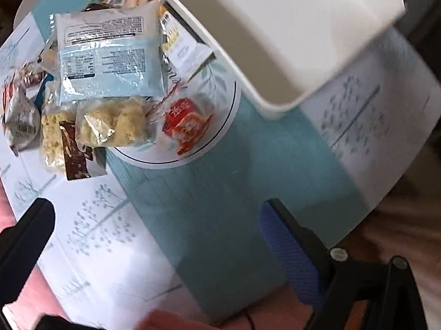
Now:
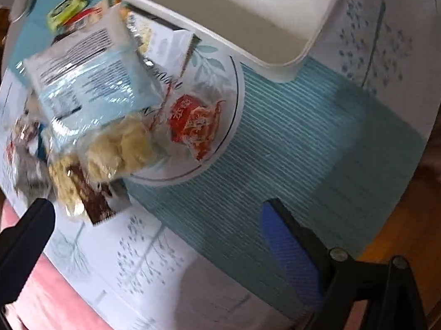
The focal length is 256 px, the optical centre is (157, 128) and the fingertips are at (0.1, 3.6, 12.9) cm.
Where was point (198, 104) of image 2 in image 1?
[195, 109]
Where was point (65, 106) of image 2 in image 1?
[80, 68]
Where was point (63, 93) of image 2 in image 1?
[82, 57]
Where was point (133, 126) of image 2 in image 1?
[133, 107]
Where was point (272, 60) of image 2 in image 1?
[267, 98]
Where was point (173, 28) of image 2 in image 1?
[197, 40]
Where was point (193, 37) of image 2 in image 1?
[211, 54]
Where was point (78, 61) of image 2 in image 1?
[107, 35]
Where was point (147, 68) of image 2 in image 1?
[162, 64]
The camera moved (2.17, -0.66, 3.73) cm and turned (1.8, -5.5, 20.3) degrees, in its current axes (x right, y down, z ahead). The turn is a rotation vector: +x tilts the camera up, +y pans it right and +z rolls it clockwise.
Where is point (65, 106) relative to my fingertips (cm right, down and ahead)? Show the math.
In image 1: (80, 68)
Lens distortion: small
With the camera's turn undone = (80, 68) rotated by (-1.8, 5.5, -20.3) degrees = (92, 103)
Disparity in x = 92 − 65 = 27 px
Pixels from centre = 92 − 157 = -65 px
Depth = (focal length × move right − pixels from centre × move ahead) ÷ disparity = (256 × 2.17 − (-65) × 3.73) ÷ 27 = (555.52 − (-242.45)) ÷ 27 = 797.97 ÷ 27 = 29.6 cm
Right of the camera ≈ -11.2 cm
Down from the camera ≈ -2.7 cm
From the fingertips = (right, down, depth) − fingertips = (-11.2, -2.7, 29.6) − (0.1, 3.6, 12.9) = (-11.3, -6.3, 16.7) cm
Between the fingers? no
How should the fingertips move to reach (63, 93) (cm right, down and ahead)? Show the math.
In image 1: (82, 57)
Lens distortion: small
With the camera's turn undone = (82, 57) rotated by (-1.8, 5.5, -20.3) degrees = (90, 92)
Disparity in x = 90 − 63 = 27 px
Pixels from centre = 90 − 157 = -67 px
Depth = (focal length × move right − pixels from centre × move ahead) ÷ disparity = (256 × 2.17 − (-67) × 3.73) ÷ 27 = (555.52 − (-249.91)) ÷ 27 = 805.43 ÷ 27 = 29.8 cm
Right of the camera ≈ -11.6 cm
Down from the camera ≈ -4.3 cm
From the fingertips = (right, down, depth) − fingertips = (-11.6, -4.3, 29.8) − (0.1, 3.6, 12.9) = (-11.7, -7.9, 16.9) cm
Between the fingers? no
